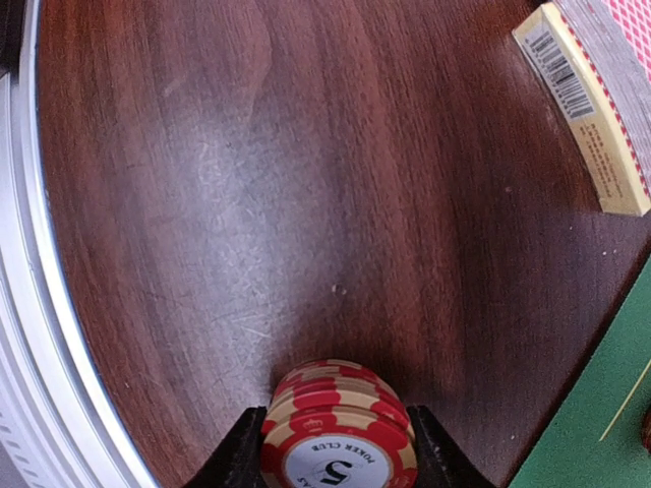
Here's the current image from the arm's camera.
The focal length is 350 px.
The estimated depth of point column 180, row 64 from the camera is 9.1 cm.
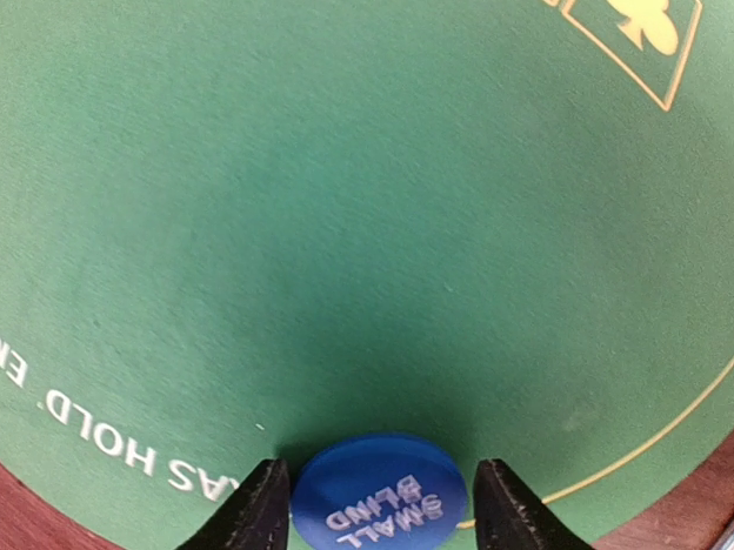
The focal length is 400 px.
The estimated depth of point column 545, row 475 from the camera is 10.2 cm.
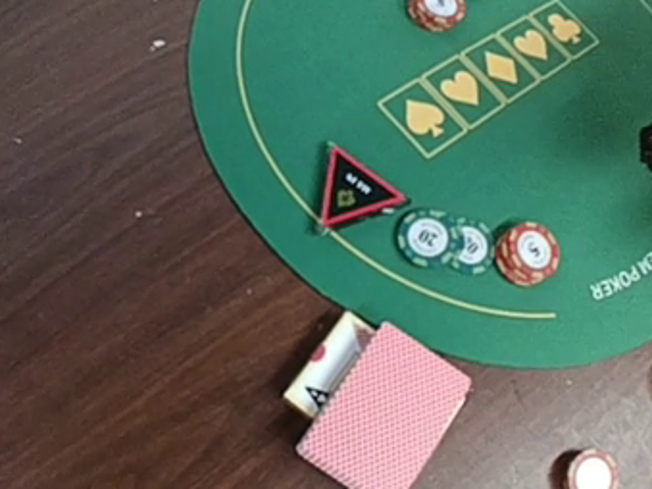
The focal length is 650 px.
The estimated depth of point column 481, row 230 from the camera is 44.0 cm.
